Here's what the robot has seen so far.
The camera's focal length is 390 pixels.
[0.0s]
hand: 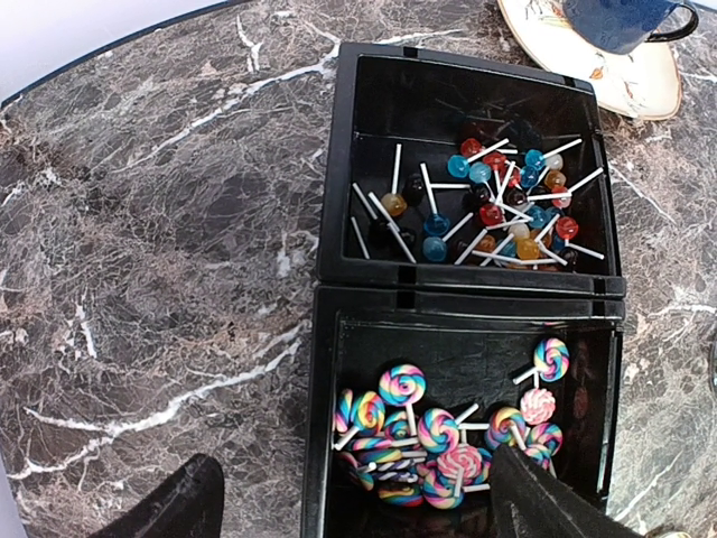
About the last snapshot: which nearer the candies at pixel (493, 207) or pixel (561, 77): pixel (561, 77)
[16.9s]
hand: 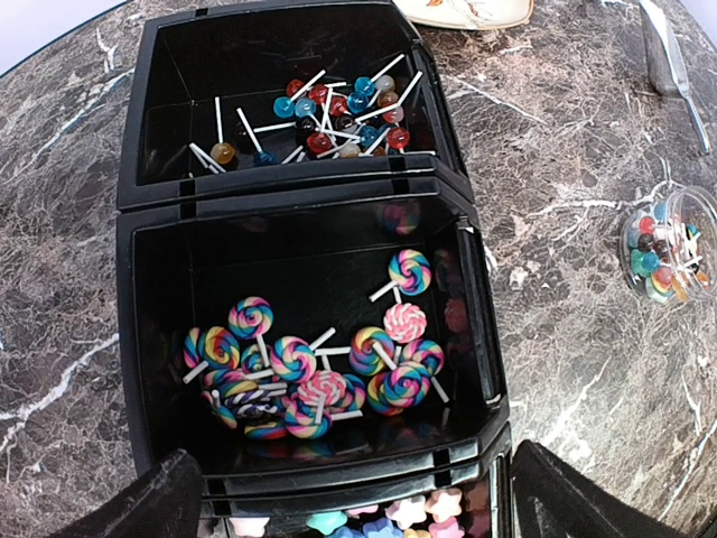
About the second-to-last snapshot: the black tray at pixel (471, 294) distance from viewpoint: 15.0 cm
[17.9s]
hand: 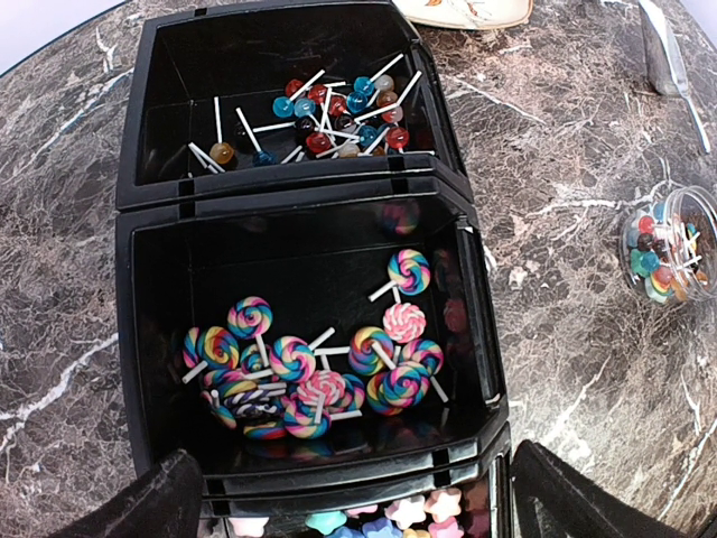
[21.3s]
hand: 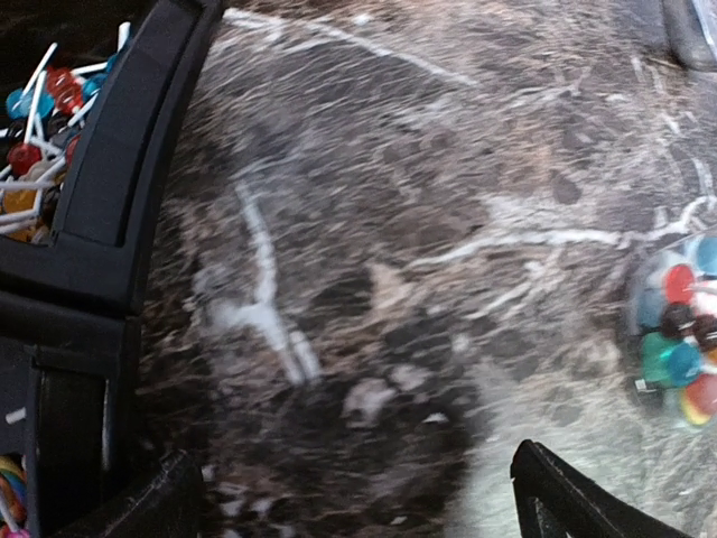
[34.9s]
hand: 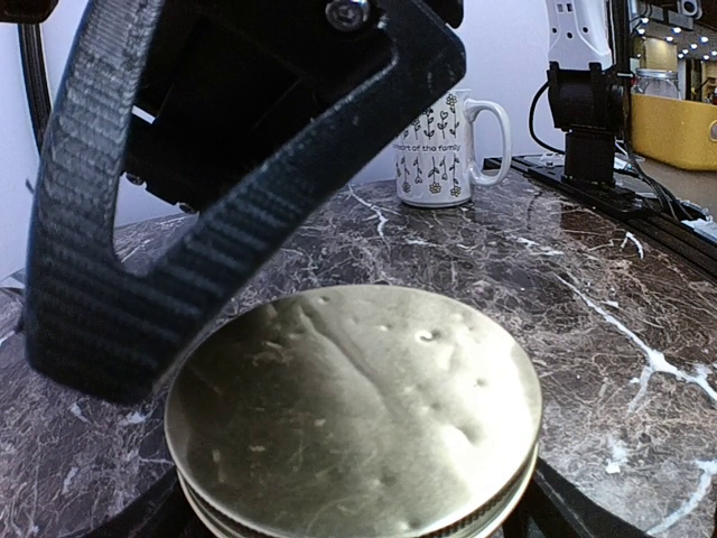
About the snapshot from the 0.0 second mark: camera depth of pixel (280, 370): 21.8 cm
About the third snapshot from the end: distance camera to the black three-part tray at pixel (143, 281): 15.1 cm
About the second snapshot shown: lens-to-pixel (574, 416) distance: 22.3 cm
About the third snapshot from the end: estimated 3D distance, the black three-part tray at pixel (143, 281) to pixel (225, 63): 14.7 cm
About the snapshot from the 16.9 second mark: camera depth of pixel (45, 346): 20.3 cm
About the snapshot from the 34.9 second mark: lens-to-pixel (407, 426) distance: 6.9 cm
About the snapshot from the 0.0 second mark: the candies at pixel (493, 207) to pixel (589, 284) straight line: 9.0 cm
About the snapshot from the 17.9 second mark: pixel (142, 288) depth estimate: 15.0 cm
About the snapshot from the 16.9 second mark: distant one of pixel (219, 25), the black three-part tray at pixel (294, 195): pixel (219, 25)
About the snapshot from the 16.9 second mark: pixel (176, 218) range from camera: 14.7 cm
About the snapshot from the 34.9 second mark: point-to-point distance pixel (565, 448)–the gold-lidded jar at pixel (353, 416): 10.5 cm
